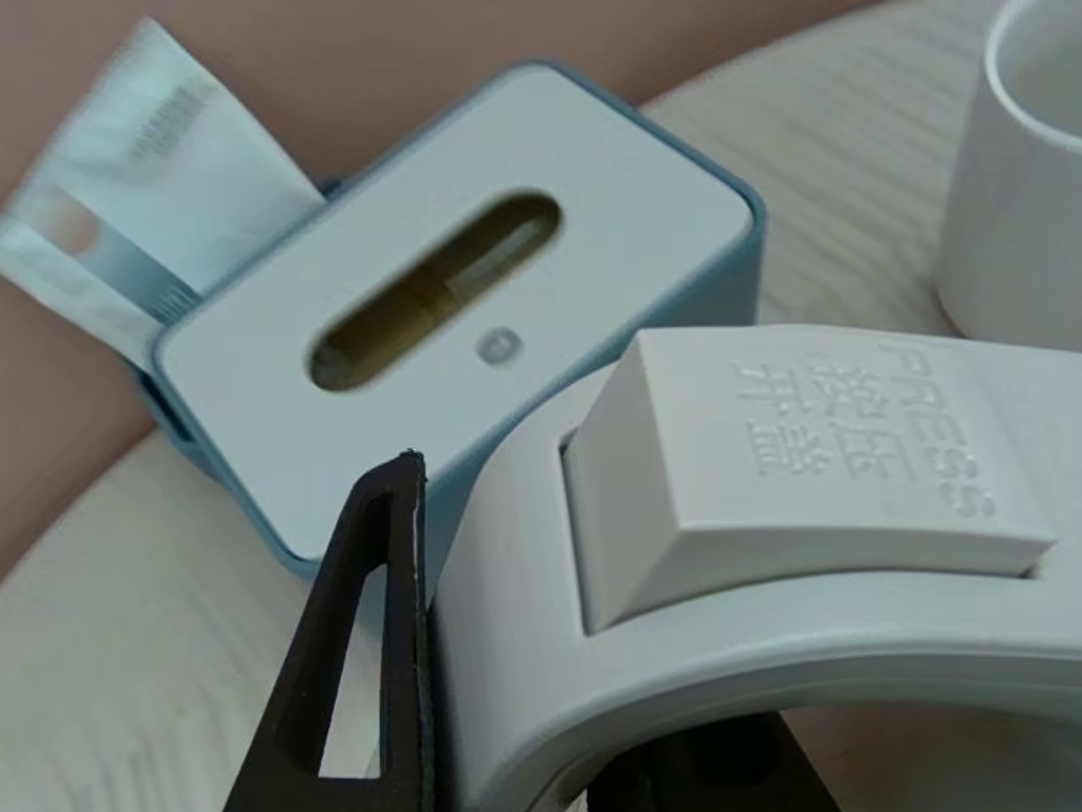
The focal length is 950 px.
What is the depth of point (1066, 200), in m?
0.253
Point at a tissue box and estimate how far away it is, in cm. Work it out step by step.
Location: (329, 381)
Opposite edges: (240, 501), (682, 144)
Size in the image = √((682 - 240)² + (501 - 144)²) = 568 px
True size ≈ 17.4 cm
Depth = focal length × true size / size in the image = 950 × 17.4 / 568 = 29.1 cm
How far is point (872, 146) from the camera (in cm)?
37.3
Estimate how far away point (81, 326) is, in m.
0.384
